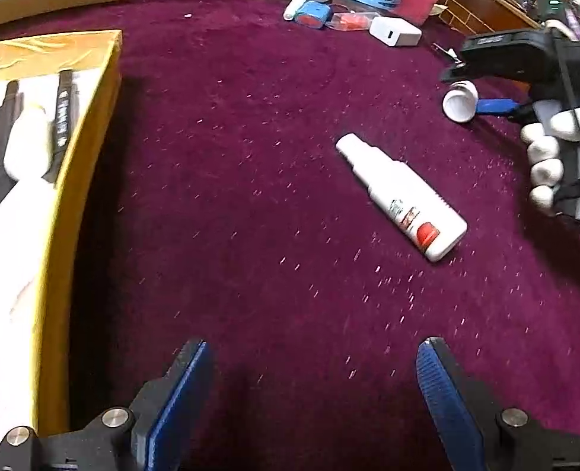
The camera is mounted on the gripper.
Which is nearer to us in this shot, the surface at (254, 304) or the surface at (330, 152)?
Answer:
It's the surface at (254, 304).
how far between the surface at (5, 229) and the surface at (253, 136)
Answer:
I get 16.3 cm.
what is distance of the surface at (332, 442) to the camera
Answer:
13.4 cm or so.
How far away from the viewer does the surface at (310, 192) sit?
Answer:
Somewhere near 21.8 cm.
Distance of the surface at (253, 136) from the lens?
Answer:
It's roughly 23.7 cm from the lens.
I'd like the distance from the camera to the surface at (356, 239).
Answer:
Its depth is about 20.4 cm.
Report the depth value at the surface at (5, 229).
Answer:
12.3 cm or so.
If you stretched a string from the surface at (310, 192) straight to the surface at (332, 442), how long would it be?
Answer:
My estimate is 14.0 cm.
